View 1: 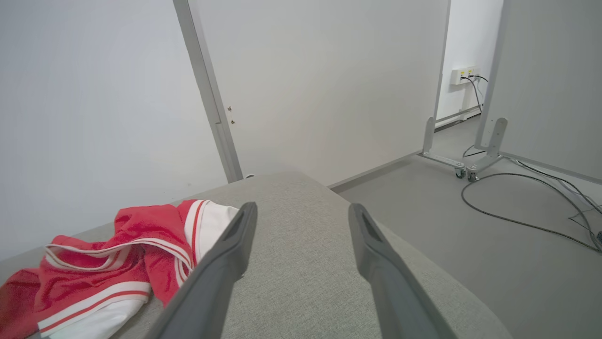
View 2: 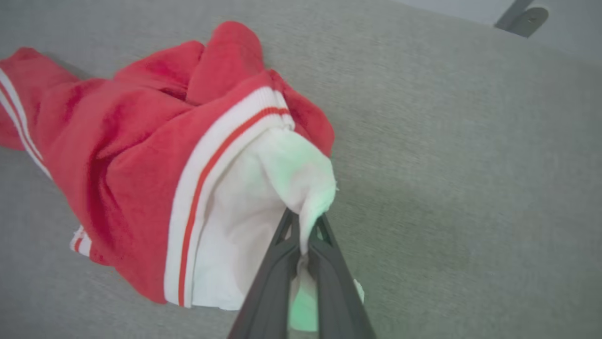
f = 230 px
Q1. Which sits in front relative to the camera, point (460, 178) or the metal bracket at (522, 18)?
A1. Point (460, 178)

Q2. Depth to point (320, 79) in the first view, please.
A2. 73.5 centimetres

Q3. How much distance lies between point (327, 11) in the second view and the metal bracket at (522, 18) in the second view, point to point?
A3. 34.5 centimetres

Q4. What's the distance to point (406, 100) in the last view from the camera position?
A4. 20.2 centimetres

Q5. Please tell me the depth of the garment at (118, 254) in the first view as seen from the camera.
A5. 25.7 centimetres

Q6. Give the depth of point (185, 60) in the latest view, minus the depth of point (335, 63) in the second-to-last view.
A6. -56.2 centimetres

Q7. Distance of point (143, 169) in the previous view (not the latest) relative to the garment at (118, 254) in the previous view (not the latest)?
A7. 36.2 centimetres

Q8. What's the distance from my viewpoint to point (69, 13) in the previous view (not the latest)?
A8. 40.6 centimetres

